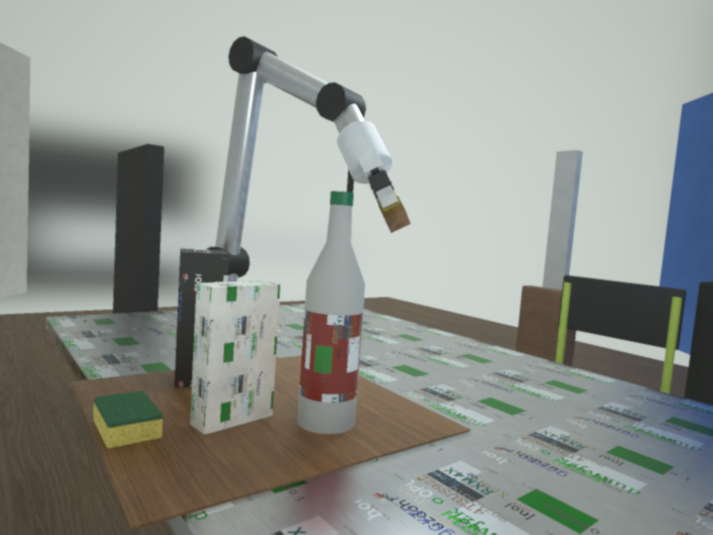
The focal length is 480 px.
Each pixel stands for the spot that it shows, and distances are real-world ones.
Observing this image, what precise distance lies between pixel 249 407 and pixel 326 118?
1.522 ft

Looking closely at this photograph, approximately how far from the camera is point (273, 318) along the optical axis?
2.052 feet

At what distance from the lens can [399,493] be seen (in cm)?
48.2

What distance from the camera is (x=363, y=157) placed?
2.298 feet

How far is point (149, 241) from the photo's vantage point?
210.8cm

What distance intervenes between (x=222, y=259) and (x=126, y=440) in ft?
0.933

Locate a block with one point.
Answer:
(396, 217)

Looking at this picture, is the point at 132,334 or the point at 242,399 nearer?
the point at 242,399

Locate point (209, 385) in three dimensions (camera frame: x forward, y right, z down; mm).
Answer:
(570, -173, 139)

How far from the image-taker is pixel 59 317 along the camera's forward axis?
3.690 ft

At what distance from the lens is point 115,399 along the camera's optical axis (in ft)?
1.912

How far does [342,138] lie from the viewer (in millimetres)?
750

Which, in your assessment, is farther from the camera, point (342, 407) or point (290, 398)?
point (290, 398)

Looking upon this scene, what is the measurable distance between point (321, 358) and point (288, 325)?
65.3cm

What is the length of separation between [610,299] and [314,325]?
63.44 inches

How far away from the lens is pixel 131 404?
1.879ft

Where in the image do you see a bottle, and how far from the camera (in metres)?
(332,328), 0.589 metres

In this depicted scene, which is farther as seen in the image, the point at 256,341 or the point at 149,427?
the point at 256,341

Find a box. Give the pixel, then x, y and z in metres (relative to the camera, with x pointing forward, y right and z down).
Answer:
(233, 353), at (0.589, -0.150, 0.105)

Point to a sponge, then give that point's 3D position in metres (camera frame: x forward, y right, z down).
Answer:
(127,418), at (0.533, -0.253, 0.167)

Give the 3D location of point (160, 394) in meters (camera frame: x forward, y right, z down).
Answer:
(0.690, -0.280, 0.182)
